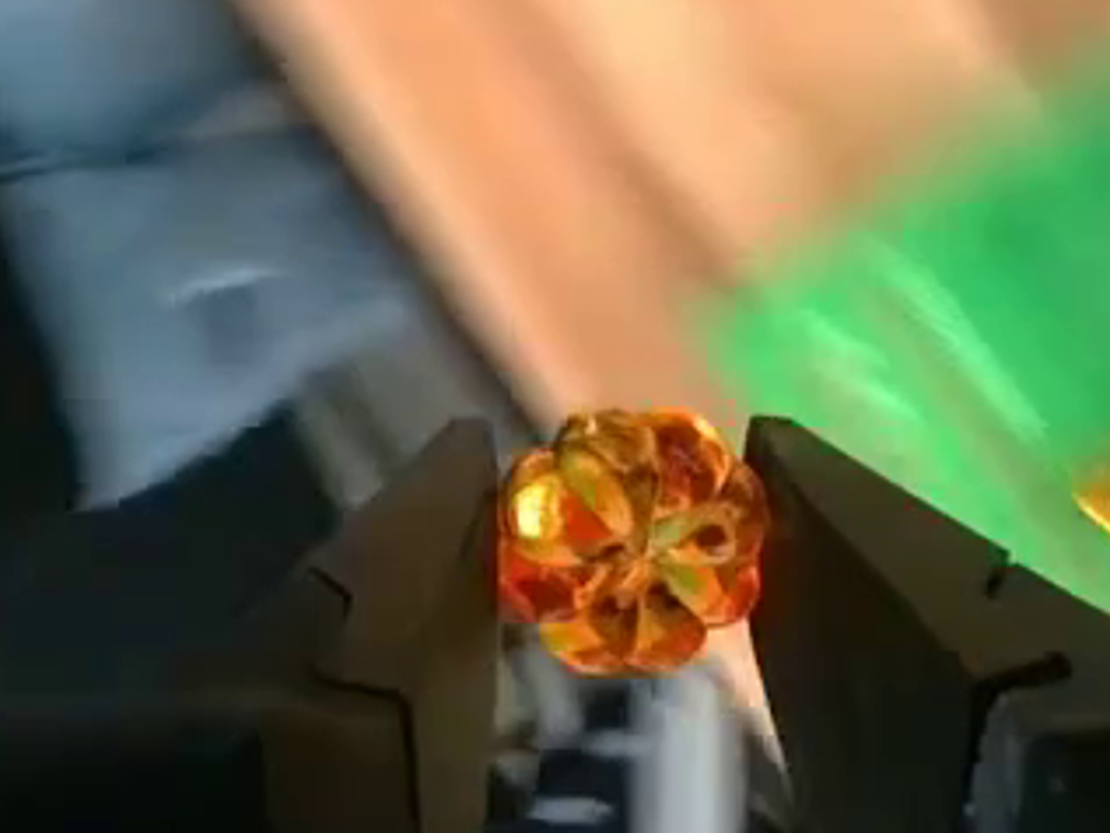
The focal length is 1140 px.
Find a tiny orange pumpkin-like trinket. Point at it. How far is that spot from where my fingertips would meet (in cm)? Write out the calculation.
Where the fingertips would meet: pixel (643, 464), depth ≈ 10.9 cm
Tiny orange pumpkin-like trinket: pixel (632, 505), depth ≈ 9.2 cm
Ahead = object depth - fingertip depth = 9.2 - 10.9 = -1.7 cm
Right of the fingertips ≈ -0.3 cm
Down from the fingertips ≈ 0.0 cm
Total distance = sqrt(ahead^2 + right^2 + down^2) = sqrt((-1.7)^2 + (-0.3)^2 + 0.0^2) = 1.7 cm
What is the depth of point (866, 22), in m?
0.232
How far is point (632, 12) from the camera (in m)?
0.266
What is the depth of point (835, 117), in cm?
24.5
